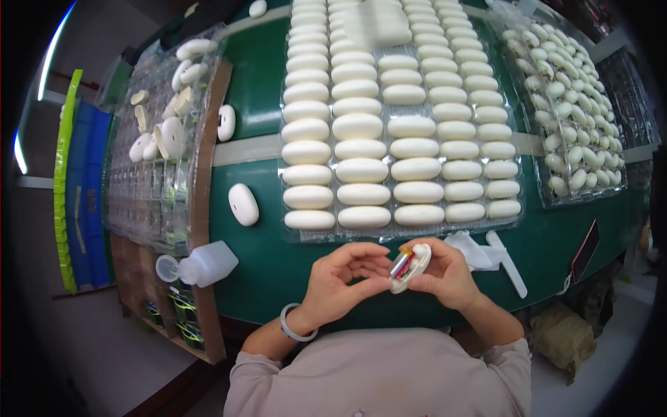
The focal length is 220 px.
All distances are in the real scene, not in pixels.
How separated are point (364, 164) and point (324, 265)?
0.135 meters

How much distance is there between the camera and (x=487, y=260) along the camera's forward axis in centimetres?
27.7

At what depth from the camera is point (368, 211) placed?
0.277 m

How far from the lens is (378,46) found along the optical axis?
0.972 ft

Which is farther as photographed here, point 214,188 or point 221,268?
point 214,188

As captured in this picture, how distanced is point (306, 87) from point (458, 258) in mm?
317

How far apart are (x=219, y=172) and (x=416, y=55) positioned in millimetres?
415

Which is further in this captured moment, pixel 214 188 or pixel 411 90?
pixel 214 188

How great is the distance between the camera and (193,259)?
0.252m

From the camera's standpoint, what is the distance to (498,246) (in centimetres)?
27.3

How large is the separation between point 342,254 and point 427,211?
0.131 metres

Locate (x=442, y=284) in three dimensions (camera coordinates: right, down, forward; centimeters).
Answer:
(11.7, 9.6, 21.1)

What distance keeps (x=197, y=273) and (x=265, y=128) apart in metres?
0.261

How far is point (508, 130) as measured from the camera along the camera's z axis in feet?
0.857

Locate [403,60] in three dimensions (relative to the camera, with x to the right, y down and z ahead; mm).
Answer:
(104, -228, 288)

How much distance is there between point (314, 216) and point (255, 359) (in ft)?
0.836

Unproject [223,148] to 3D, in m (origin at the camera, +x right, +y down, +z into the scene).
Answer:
(-0.213, -0.094, 0.345)

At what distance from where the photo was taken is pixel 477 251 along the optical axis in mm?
278

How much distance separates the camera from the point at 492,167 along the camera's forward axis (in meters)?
0.263

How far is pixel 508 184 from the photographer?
0.260 metres
